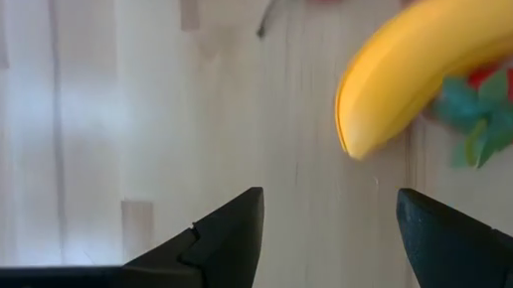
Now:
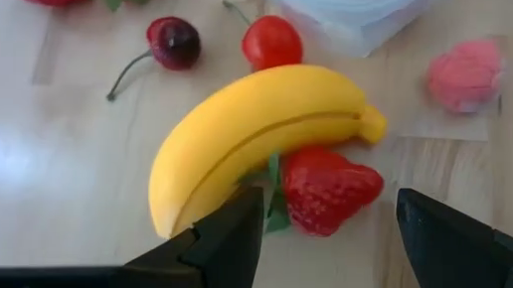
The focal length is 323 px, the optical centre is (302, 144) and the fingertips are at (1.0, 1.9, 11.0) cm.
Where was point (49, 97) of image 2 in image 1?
[201, 40]
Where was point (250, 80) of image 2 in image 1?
[429, 7]
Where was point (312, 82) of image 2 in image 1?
[508, 3]
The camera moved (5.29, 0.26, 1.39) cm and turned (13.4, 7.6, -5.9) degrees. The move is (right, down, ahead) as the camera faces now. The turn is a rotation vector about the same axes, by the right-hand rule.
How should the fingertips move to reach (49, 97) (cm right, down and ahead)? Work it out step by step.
Match in image 1: (201, 40)
Lens distortion: small
Corrected for the turn = (201, 40) rotated by (-13.4, -7.6, 5.9) degrees = (166, 104)
Parallax in x = 166 − 49 = 117 px
Pixels from centre = 166 − 302 = -136 px
Depth = (focal length × move right − pixels from centre × move ahead) ÷ parallax = (323 × 5.29 − (-136) × 1.39) ÷ 117 = (1708.67 − (-189.04)) ÷ 117 = 1897.71 ÷ 117 = 16.2 cm
Right of the camera ≈ -12.9 cm
Down from the camera ≈ -2.4 cm
From the fingertips = (right, down, depth) − fingertips = (-12.9, -2.4, 16.2) − (1.0, 1.9, 11.0) = (-13.9, -4.3, 5.2) cm
Between the fingers? no
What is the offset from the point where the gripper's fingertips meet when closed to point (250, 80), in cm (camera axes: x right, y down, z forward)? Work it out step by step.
Match in image 1: (429, 7)
Lens distortion: small
Corrected for the turn = (429, 7) rotated by (-13.4, -7.6, 5.9) degrees = (384, 103)
Parallax in x = 384 − 250 = 134 px
Pixels from centre = 384 − 302 = 82 px
Depth = (focal length × move right − pixels from centre × move ahead) ÷ parallax = (323 × 5.29 − 82 × 1.39) ÷ 134 = (1708.67 − 113.98) ÷ 134 = 1594.69 ÷ 134 = 11.9 cm
Right of the camera = (x − centre x) × depth ÷ focal length = (250 − 302) × 11.9 ÷ 323 = -1.9 cm
Down from the camera = (y − centre y) × depth ÷ focal length = (80 − 144) × 11.9 ÷ 323 = -2.4 cm
From the fingertips = (right, down, depth) − fingertips = (-1.9, -2.4, 11.9) − (1.0, 1.9, 11.0) = (-2.9, -4.3, 0.9) cm
Between the fingers? no
